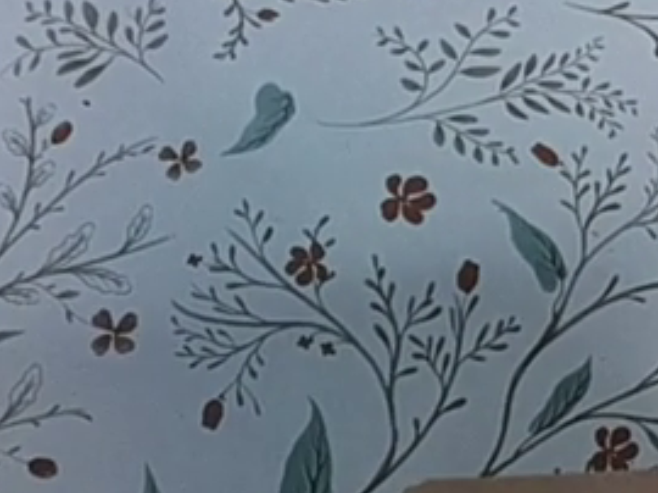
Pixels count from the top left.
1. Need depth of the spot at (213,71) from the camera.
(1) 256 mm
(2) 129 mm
1
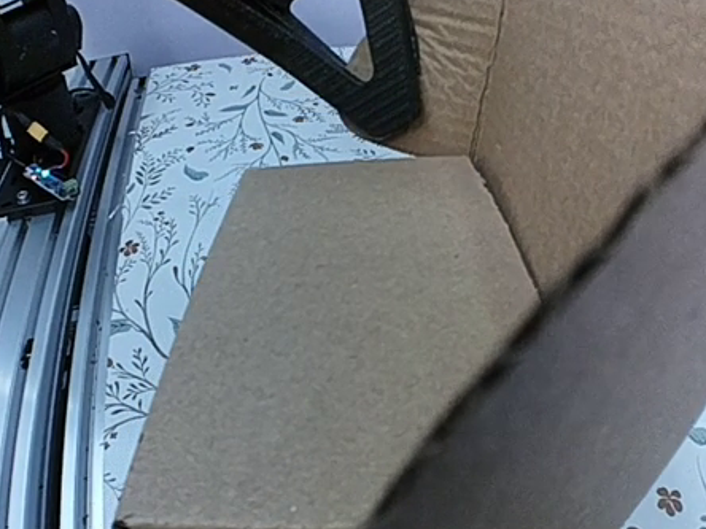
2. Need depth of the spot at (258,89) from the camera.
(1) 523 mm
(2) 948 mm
1
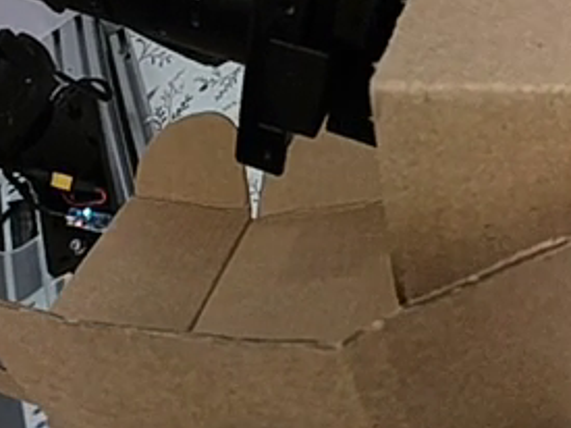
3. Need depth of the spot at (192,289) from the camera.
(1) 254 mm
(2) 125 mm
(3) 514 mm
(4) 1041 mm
1
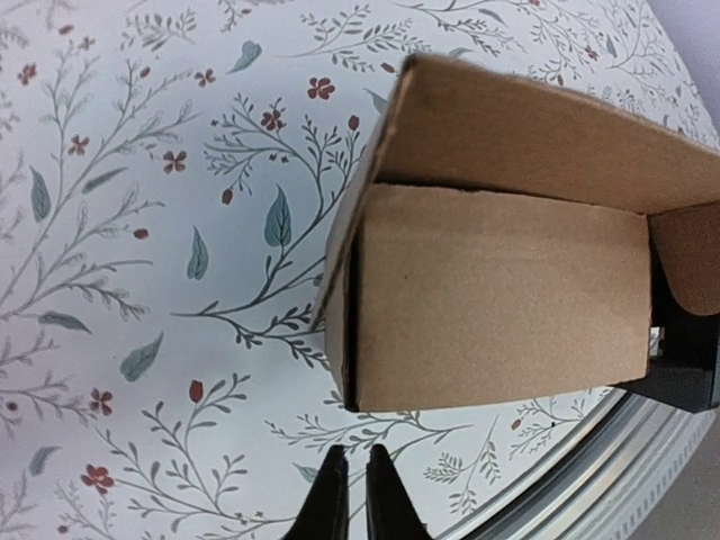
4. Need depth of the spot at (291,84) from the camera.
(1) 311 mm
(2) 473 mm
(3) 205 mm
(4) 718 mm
3
